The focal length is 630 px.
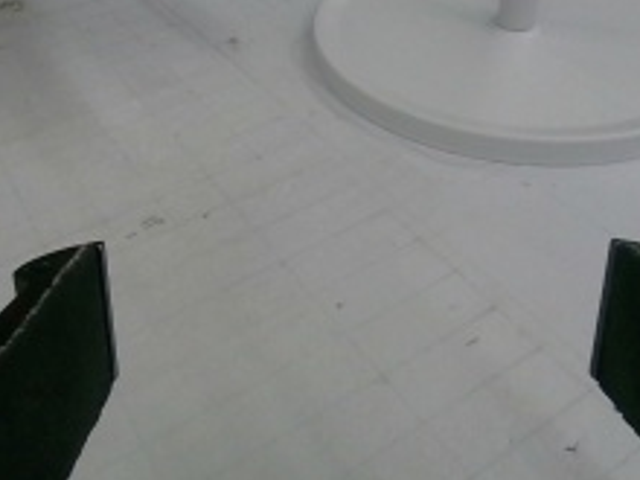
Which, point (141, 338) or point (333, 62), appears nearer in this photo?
point (141, 338)

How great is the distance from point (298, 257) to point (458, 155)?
0.290 feet

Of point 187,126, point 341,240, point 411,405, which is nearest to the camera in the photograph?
point 411,405

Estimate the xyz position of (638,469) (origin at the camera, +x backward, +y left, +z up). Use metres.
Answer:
(-0.172, -0.085, -0.062)

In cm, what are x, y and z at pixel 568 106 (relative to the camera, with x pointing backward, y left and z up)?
(-27.7, -10.6, 5.7)

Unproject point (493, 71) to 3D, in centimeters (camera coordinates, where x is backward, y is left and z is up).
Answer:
(-29.8, -7.9, 7.8)

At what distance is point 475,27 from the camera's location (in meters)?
0.33

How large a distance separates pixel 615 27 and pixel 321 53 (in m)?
0.15

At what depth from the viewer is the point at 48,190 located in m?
0.26

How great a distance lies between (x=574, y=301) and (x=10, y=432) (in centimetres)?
18.8

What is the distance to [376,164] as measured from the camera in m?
0.27

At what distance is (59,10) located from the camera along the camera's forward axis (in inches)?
14.97

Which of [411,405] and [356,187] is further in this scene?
[356,187]

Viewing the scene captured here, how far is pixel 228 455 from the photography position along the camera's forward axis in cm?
17.5

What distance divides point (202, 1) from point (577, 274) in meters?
0.28

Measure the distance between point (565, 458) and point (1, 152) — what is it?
0.26 meters

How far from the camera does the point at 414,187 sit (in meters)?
0.26

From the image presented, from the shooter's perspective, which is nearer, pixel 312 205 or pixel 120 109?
pixel 312 205

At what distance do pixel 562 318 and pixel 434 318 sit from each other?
0.04 metres

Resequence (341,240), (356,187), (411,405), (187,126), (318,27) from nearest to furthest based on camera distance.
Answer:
1. (411,405)
2. (341,240)
3. (356,187)
4. (187,126)
5. (318,27)

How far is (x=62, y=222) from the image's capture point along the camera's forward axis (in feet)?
0.80

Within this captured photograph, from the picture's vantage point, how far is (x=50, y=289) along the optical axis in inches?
3.17

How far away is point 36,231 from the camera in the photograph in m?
0.24
